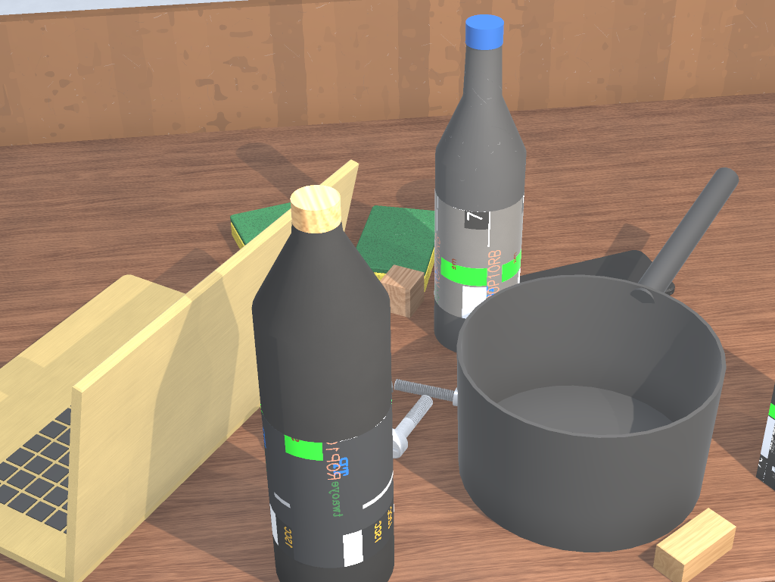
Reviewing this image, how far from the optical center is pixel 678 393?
104.6 cm

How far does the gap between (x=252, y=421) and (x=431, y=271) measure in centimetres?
26.7

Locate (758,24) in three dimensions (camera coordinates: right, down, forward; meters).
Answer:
(0.438, -0.314, 1.513)

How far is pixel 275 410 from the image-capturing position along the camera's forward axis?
823mm

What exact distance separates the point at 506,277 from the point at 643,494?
0.844 ft

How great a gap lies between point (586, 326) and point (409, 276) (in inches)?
7.76

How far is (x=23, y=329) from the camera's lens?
46.87 inches

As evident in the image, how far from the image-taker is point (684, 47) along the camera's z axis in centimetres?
151.8

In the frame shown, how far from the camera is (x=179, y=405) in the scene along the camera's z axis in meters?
0.936

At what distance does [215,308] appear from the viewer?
908mm

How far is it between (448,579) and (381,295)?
0.247 m

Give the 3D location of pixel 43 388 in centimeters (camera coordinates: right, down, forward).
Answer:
(-29.5, 8.3, 110.0)

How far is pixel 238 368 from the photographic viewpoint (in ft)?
3.298

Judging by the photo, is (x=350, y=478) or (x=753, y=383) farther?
(x=753, y=383)

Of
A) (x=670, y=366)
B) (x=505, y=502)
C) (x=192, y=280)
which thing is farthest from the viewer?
(x=192, y=280)

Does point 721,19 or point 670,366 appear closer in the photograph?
point 670,366

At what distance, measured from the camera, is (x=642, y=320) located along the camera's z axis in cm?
104.7

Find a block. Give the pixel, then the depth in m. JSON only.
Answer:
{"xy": [694, 546], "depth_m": 0.921}
